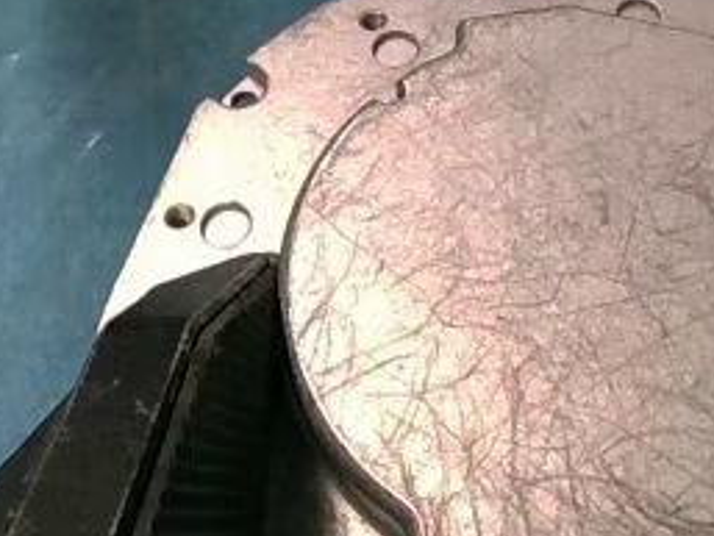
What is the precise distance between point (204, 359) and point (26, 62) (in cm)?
11.2

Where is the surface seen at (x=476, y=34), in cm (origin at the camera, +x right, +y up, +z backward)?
(1.2, 2.4, -11.0)

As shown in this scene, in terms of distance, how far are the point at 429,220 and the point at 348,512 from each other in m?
0.026

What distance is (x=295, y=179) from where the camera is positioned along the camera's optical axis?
0.109 m

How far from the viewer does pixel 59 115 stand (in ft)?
0.561

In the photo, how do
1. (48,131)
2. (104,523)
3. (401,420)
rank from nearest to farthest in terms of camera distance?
(104,523), (401,420), (48,131)

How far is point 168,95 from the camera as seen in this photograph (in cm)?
17.1

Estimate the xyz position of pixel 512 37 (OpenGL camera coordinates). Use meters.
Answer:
(0.016, 0.023, -0.110)

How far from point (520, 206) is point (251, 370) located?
0.028m

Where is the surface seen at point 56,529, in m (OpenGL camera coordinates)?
(-0.017, -0.015, -0.066)

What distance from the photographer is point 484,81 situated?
0.351 feet

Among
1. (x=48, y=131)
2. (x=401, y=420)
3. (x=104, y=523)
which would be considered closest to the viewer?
(x=104, y=523)

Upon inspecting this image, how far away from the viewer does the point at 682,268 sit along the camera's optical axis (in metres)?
0.094

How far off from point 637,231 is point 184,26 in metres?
0.103

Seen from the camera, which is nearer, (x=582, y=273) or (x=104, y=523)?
(x=104, y=523)

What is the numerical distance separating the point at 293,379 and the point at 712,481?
35 mm

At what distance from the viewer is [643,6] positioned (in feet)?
0.391

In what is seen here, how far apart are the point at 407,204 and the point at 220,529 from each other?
0.034 m

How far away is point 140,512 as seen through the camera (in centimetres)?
6.8

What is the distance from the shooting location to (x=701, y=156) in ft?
0.328

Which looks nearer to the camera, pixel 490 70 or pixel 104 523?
pixel 104 523

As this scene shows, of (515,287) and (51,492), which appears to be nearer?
(51,492)

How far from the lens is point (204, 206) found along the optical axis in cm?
10.9
